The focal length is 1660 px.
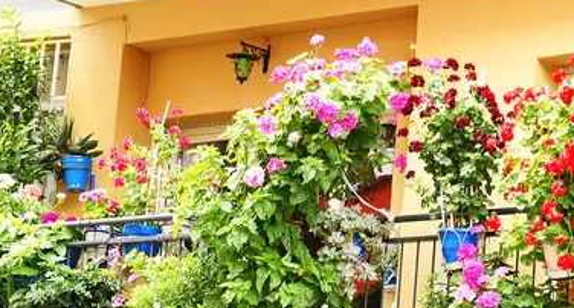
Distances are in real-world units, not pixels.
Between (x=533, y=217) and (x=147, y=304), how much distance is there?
234 centimetres

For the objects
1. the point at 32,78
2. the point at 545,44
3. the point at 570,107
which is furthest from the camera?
the point at 32,78

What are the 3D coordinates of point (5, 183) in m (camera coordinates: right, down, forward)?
(-2.00, 0.21, 11.83)

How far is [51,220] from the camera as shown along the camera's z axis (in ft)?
38.1

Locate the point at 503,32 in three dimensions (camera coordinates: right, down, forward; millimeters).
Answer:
(1468, -825, 11262)

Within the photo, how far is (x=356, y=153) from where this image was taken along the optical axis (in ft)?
32.6

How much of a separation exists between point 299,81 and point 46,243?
7.73 ft

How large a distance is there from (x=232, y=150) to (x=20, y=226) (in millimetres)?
1959

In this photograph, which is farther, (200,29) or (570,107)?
(200,29)

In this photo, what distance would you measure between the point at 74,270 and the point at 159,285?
1281 millimetres

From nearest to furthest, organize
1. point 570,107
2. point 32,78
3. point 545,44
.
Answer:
point 570,107, point 545,44, point 32,78

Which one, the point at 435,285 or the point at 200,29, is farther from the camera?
the point at 200,29

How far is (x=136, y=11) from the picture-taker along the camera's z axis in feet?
43.4

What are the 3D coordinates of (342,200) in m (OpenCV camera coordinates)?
(0.34, 0.28, 10.10)

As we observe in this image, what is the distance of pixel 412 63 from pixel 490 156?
753mm

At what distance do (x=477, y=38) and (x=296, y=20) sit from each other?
5.27 feet

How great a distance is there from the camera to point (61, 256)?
11076 mm

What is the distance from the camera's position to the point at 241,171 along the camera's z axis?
9.76m

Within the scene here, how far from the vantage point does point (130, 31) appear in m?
13.2

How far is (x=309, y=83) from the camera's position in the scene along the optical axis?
975 centimetres

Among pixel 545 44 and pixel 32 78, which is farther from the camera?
pixel 32 78

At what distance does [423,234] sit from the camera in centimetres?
1115

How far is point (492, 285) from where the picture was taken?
365 inches
